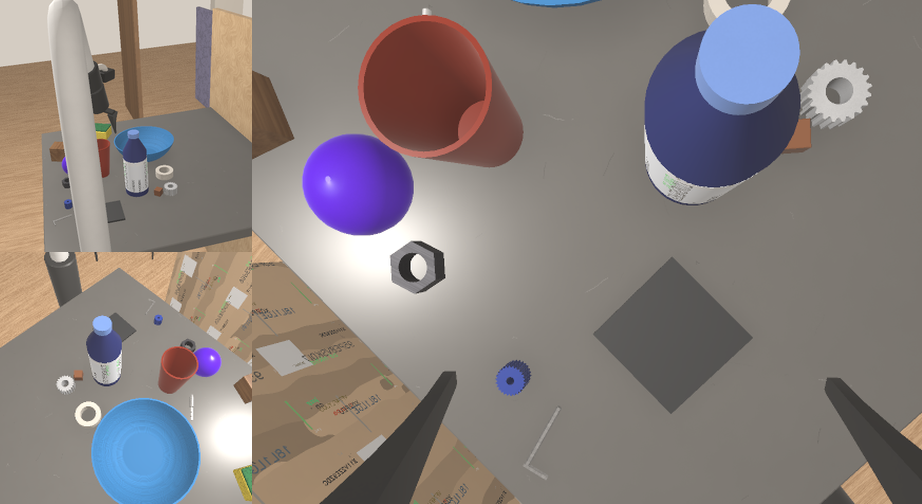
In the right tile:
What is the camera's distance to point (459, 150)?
25.4 centimetres

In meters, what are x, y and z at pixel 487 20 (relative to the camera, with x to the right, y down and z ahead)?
(-0.069, -0.163, 0.349)

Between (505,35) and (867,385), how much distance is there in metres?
0.345

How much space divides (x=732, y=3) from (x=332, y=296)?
13.86 inches

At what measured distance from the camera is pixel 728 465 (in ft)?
1.096

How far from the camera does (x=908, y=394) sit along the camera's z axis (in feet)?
1.045

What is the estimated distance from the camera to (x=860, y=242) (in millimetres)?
321

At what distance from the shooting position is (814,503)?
32.7cm

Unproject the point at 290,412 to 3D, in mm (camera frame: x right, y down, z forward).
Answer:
(-429, 232, 705)

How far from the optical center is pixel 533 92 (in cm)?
34.6

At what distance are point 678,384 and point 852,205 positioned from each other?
6.55 inches

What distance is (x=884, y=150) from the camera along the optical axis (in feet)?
1.043

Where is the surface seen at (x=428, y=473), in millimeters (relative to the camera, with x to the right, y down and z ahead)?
(-266, 373, 814)

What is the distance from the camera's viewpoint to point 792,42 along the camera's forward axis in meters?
0.148

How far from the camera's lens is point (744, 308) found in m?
0.331
